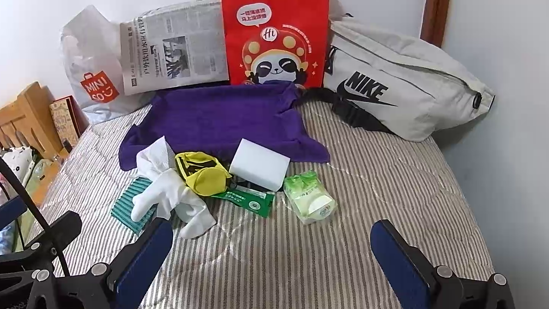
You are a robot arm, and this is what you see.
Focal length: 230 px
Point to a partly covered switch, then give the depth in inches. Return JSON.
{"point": null, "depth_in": null}
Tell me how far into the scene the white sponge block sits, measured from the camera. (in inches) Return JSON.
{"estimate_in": 13.3}
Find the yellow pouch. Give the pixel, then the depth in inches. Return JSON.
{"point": [203, 174], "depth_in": 12.2}
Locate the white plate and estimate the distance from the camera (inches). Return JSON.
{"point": null, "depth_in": null}
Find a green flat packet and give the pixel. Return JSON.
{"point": [248, 198]}
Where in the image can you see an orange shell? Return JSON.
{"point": null}
